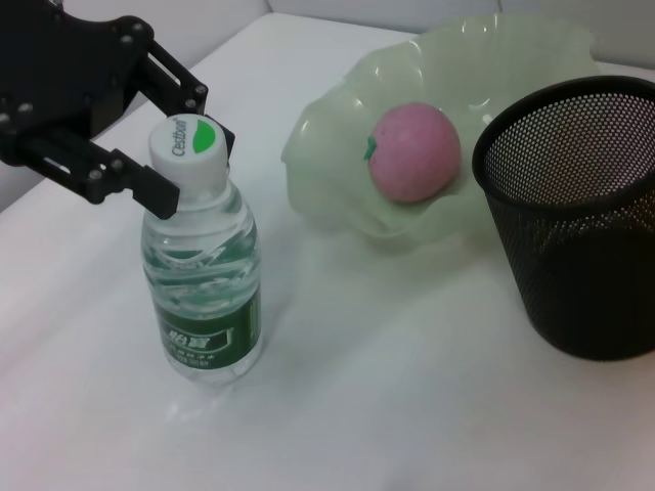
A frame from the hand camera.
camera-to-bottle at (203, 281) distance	30.5 cm
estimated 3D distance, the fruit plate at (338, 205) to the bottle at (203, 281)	12.4 cm
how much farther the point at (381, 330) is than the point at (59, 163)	10.9 cm
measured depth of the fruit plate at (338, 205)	40.0 cm
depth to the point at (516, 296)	34.1 cm
